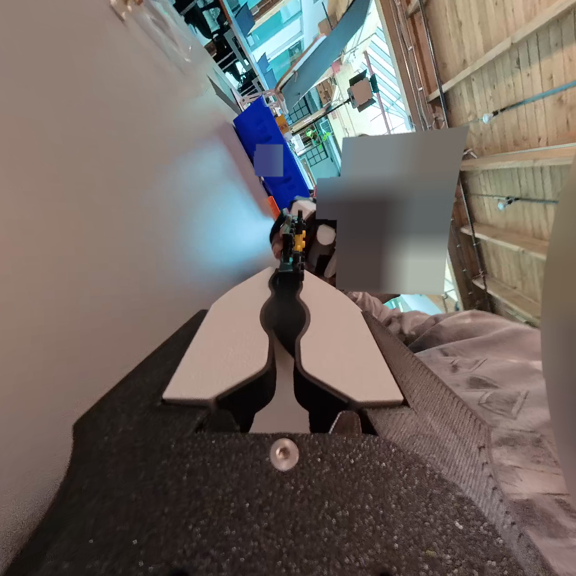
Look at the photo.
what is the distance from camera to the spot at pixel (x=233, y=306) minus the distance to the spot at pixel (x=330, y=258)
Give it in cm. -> approx. -14.2 centimetres
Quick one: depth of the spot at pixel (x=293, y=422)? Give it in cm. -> approx. 26.1 centimetres
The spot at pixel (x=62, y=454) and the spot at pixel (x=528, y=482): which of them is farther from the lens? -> the spot at pixel (x=528, y=482)
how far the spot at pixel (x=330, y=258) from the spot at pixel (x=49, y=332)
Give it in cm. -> approx. 20.2 centimetres
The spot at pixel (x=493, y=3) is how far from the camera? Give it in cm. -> approx. 273.4 centimetres
